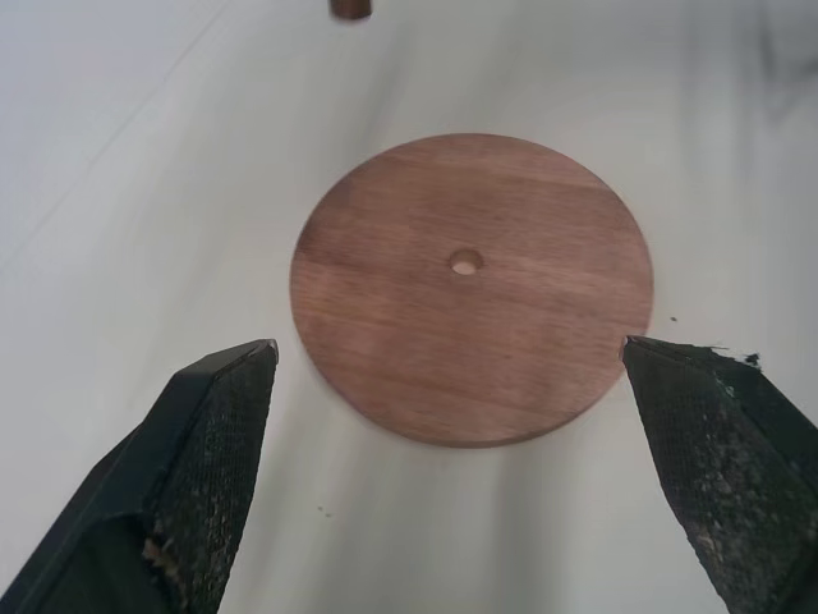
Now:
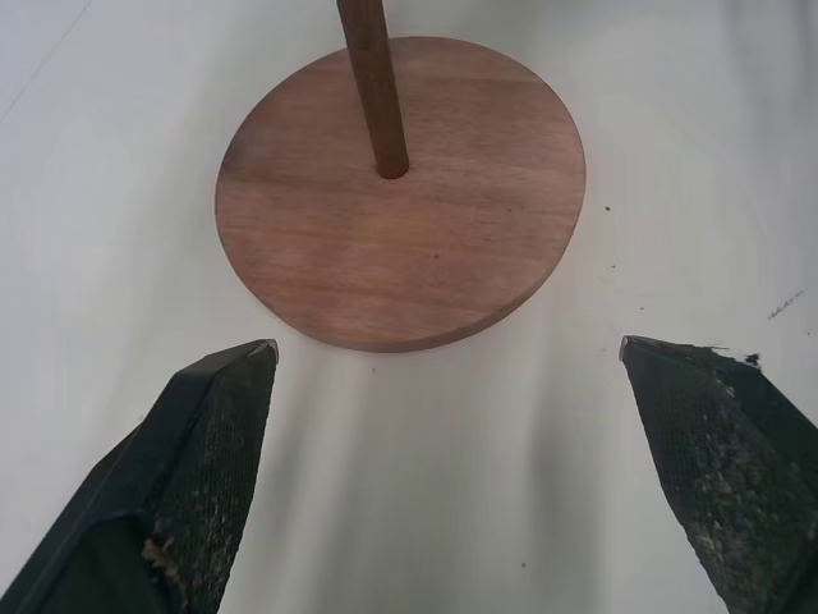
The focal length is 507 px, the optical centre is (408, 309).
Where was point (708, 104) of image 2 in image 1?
[768, 222]
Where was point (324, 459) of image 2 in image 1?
[389, 556]
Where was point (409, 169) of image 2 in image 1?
[482, 266]
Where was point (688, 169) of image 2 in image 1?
[750, 286]
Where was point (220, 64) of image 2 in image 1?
[295, 141]
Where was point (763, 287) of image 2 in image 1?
out of view
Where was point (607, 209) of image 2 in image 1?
[673, 319]
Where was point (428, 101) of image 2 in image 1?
[500, 199]
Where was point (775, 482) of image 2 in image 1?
on the gripper
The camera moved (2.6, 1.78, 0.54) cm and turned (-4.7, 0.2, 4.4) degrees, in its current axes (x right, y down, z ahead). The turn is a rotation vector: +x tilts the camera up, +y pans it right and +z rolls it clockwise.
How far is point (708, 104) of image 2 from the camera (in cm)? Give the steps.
Same point in image 1: (768, 222)
Lens distortion: small
Without the rotation = (768, 222) rotated by (4.7, -0.2, -4.4) degrees = (763, 151)
Parallax in x = 763 - 708 = 55 px
Pixels from centre = 763 - 408 = 355 px
Depth = (focal length * move right - pixels from centre * move ahead) / parallax = (507 * 2.6 - 355 * 0.54) / 55 = (1318.2 - 191.7) / 55 = 1126.5 / 55 = 20.5 cm
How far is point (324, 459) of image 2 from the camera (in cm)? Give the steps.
Same point in image 1: (389, 556)
Lens distortion: small
Without the rotation = (389, 556) rotated by (4.7, -0.2, -4.4) degrees = (405, 507)
Parallax in x = 405 - 324 = 81 px
Pixels from centre = 405 - 408 = -3 px
Depth = (focal length * move right - pixels from centre * move ahead) / parallax = (507 * 2.6 - (-3) * 0.54) / 81 = (1318.2 - (-1.62)) / 81 = 1319.82 / 81 = 16.3 cm
